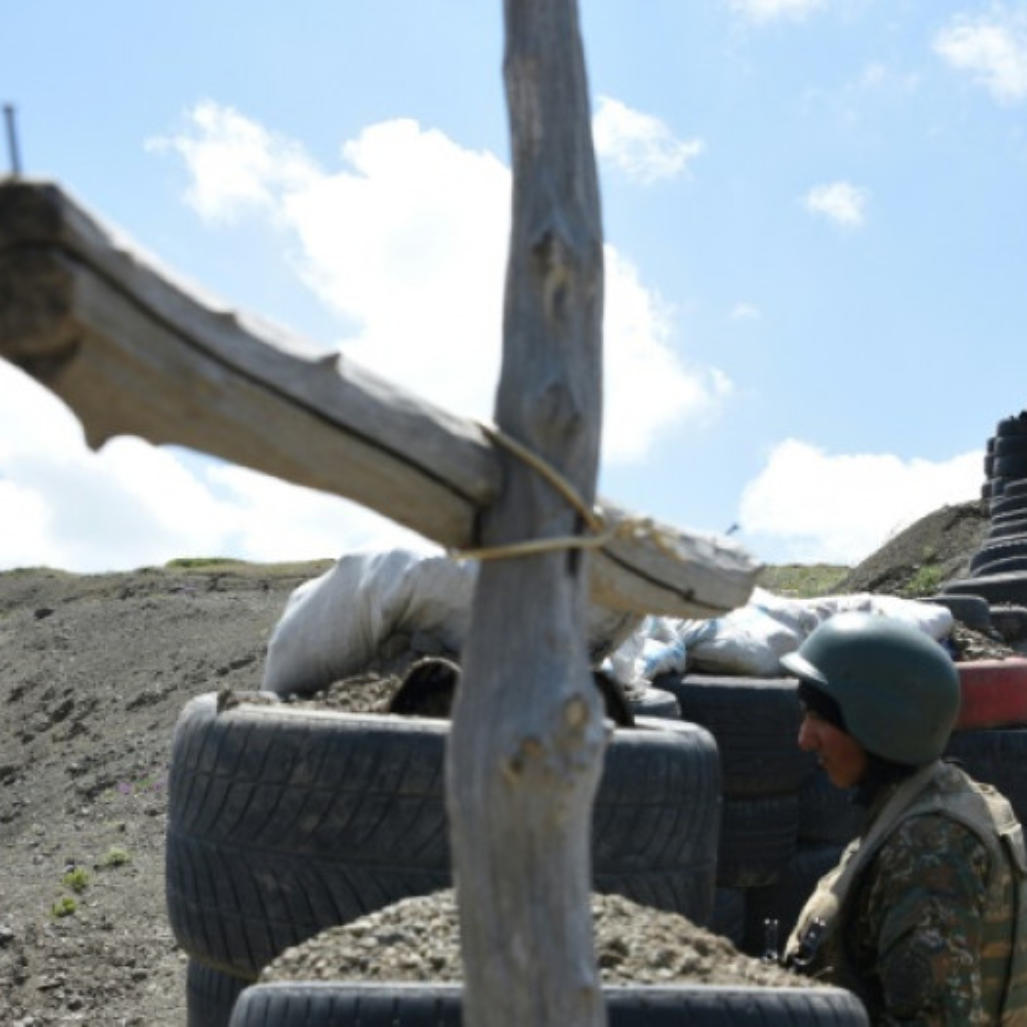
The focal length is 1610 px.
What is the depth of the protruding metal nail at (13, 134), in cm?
190.2
